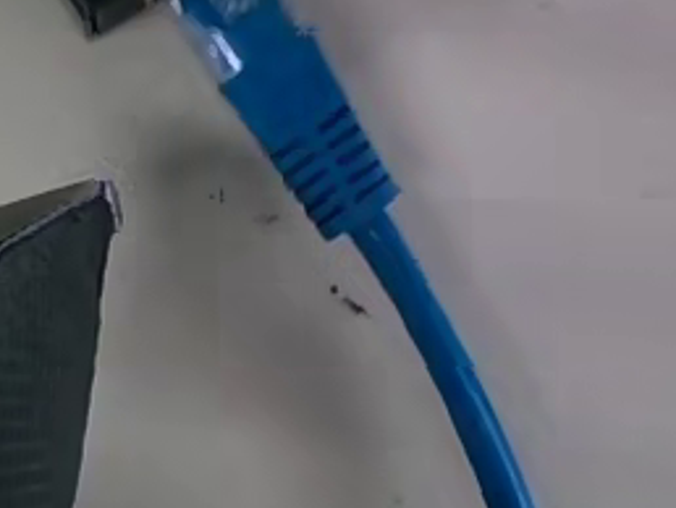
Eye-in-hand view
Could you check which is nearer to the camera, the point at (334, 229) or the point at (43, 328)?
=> point at (43, 328)
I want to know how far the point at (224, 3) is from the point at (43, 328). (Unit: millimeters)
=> 40
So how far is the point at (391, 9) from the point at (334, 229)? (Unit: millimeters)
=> 28
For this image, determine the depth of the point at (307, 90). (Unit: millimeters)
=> 106
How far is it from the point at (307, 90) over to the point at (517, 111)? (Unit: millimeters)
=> 28
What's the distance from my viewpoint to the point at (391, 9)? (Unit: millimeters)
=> 117
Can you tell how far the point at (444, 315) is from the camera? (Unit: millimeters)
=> 111
